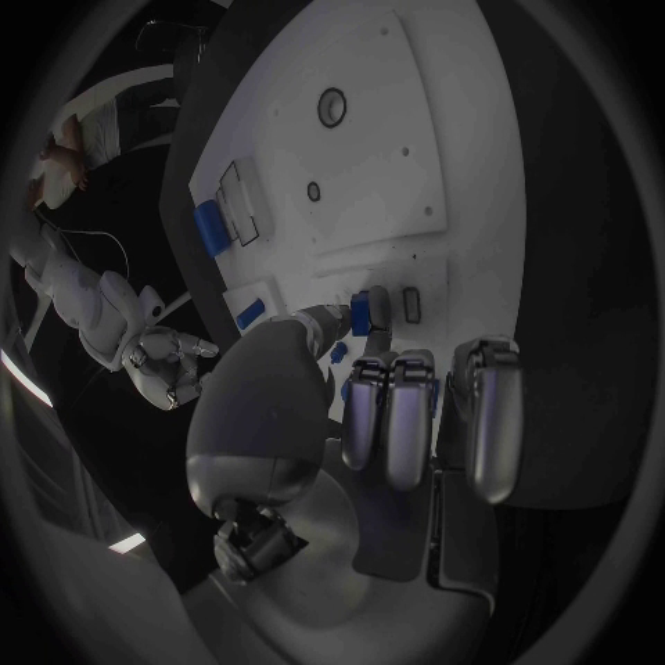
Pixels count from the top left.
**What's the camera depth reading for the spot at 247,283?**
0.246 metres

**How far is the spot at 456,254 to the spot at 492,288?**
0.030 metres

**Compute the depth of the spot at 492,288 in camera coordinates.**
0.093 metres

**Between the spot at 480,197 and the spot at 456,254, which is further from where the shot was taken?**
the spot at 456,254

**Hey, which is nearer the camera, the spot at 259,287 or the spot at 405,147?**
the spot at 405,147

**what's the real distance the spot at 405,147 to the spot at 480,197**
0.047 metres

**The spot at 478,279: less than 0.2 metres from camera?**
yes

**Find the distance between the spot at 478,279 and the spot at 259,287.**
0.214 metres

